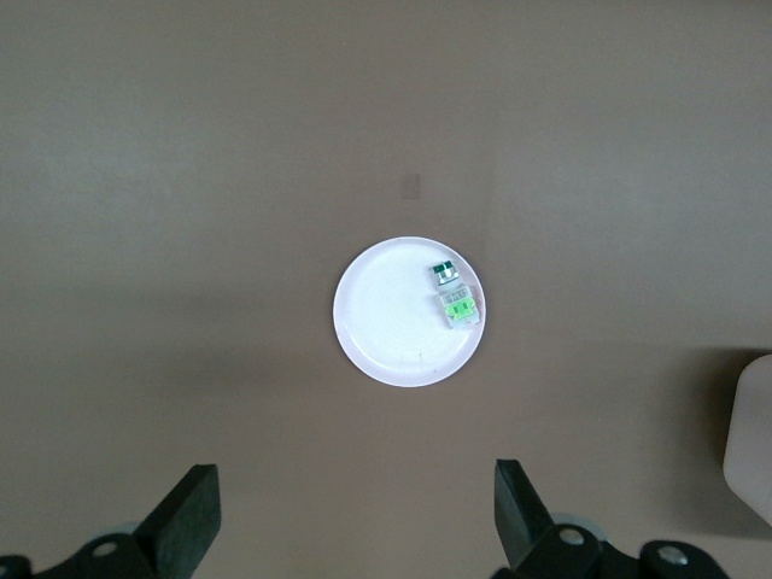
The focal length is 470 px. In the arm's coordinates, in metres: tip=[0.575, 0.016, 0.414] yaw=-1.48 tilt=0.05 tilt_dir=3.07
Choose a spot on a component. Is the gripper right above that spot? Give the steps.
Component: pixel (455, 296)
Going straight down, the gripper lands at: (384, 298)
Offset right in the picture: about 0.084 m
Offset up in the picture: about 0.005 m
Picture right, in the arm's axes = (cos(yaw), sin(yaw)) = (cos(-1.48), sin(-1.48)) = (0.091, -0.996)
Picture up, in the arm's axes = (-sin(yaw), cos(yaw)) = (0.996, 0.091)
Move = offset right * picture right + offset up * picture up = 0.084 * (0.091, -0.996) + 0.005 * (0.996, 0.091) = (0.013, -0.083) m
Goal = tip + move = (0.575, 0.016) + (0.013, -0.083) = (0.588, -0.067) m
Distance to move = sqrt(0.013^2 + (-0.083)^2) = 0.084 m
Lined up (within 0.02 m)? 0.084 >= 0.02, so no
